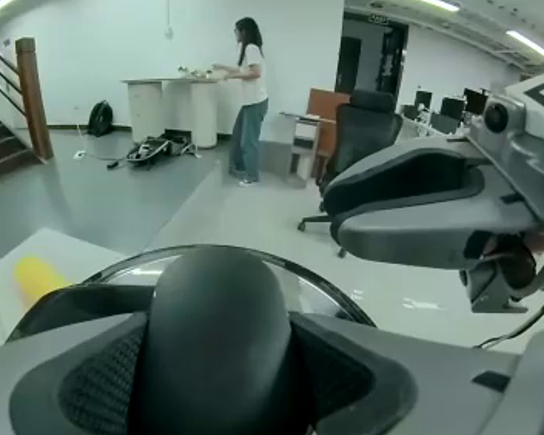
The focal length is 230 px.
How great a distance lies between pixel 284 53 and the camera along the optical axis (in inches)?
86.93

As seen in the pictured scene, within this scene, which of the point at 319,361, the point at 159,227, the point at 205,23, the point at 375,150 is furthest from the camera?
the point at 205,23

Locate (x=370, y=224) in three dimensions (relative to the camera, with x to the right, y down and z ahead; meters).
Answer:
(0.051, 0.004, 0.122)

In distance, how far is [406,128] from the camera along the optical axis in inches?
168.71

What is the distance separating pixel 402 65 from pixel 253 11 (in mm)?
3525

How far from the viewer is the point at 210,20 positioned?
2.02 m

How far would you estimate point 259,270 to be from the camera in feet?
0.35

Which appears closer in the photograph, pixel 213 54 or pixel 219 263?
pixel 219 263

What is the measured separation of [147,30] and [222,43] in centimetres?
100.0

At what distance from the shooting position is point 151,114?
7.180 feet

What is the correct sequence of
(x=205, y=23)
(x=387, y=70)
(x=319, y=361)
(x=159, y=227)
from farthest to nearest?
(x=387, y=70) → (x=205, y=23) → (x=159, y=227) → (x=319, y=361)

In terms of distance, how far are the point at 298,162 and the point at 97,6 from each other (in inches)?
131.04

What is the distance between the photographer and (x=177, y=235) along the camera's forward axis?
1.43 metres

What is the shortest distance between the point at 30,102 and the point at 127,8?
171.5cm

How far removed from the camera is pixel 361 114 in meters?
1.71

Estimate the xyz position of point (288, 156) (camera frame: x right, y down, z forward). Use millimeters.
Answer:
(205, -683, 2615)

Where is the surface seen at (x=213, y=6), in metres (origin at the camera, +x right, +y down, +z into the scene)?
(-0.519, -2.314, 1.934)

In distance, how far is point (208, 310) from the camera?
88 mm

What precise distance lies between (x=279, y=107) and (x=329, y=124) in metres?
0.64

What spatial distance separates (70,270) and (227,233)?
138.5 cm

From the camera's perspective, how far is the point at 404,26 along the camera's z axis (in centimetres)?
364.8

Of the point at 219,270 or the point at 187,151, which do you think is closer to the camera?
the point at 219,270

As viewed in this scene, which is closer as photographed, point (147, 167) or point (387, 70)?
point (147, 167)
